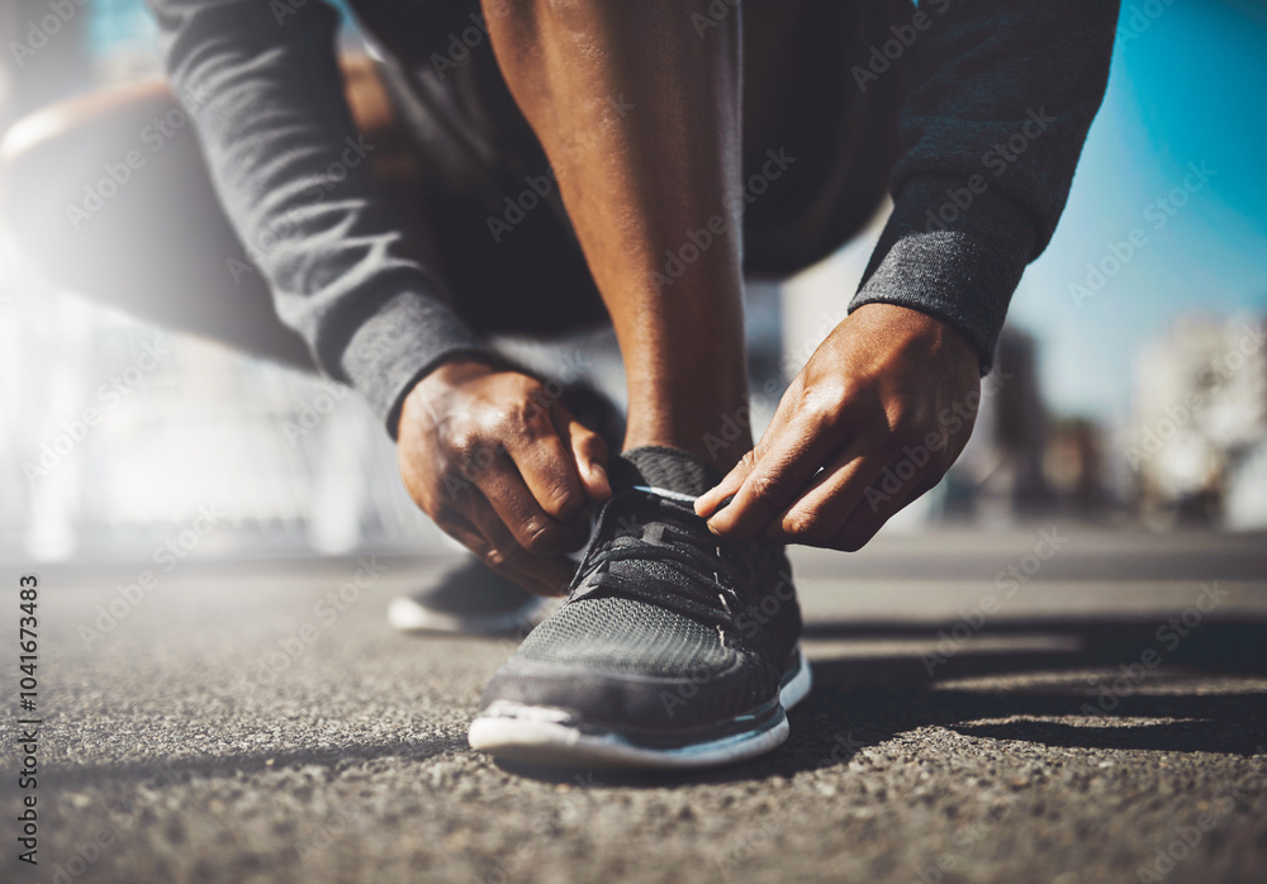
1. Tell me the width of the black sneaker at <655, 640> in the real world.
That'd be about 107 mm.
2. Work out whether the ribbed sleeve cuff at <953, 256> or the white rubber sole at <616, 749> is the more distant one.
the ribbed sleeve cuff
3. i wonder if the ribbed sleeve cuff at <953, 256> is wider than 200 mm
No
